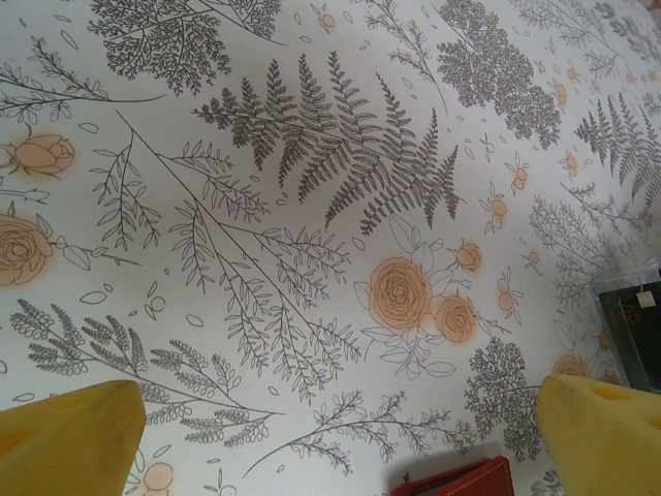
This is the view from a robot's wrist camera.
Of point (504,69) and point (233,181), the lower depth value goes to point (233,181).
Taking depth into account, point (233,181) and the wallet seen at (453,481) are 19 centimeters apart.
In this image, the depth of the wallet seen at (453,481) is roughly 20 centimeters.
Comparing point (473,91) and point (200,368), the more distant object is point (473,91).
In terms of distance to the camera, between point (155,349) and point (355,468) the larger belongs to point (355,468).
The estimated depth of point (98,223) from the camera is 16 centimeters.
